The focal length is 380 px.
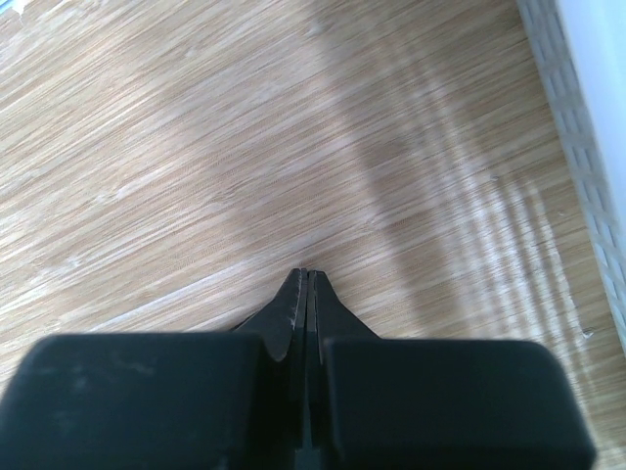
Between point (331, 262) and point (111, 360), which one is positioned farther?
point (331, 262)

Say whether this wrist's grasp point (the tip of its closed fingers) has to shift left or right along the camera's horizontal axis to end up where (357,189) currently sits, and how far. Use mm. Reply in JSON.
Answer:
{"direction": "right", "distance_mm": 19}

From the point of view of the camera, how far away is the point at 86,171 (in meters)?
0.160

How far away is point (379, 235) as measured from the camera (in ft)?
0.479

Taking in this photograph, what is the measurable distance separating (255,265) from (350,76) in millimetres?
81

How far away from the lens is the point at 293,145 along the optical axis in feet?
0.477

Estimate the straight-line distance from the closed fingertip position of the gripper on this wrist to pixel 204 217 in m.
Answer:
0.049

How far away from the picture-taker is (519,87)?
130mm

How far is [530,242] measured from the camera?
0.452 ft

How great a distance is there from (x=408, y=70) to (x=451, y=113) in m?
0.022

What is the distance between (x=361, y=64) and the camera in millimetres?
137

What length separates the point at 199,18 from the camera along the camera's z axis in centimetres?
14.3

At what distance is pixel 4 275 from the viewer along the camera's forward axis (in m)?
0.175

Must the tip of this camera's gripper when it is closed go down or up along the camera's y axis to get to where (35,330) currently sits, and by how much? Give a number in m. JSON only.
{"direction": "down", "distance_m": 0.027}

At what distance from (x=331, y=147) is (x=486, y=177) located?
2.25 inches

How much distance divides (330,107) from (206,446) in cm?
12.9

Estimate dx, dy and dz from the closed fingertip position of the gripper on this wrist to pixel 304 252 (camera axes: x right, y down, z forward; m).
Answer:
(-0.001, -0.011, 0.002)

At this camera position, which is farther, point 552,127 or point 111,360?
point 552,127

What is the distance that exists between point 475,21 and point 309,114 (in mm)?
65

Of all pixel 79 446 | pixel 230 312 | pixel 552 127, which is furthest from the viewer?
pixel 230 312

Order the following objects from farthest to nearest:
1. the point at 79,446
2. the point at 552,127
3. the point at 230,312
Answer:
the point at 230,312 > the point at 552,127 > the point at 79,446

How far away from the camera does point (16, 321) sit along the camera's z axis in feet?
0.586

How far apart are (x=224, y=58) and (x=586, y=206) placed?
0.456ft

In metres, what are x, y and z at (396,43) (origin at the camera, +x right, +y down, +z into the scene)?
(0.029, -0.067, 0.134)

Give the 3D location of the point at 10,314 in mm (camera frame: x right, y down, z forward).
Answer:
(-143, 38, 178)

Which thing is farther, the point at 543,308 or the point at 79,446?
the point at 543,308

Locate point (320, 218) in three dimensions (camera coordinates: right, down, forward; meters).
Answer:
(0.002, -0.006, 0.148)
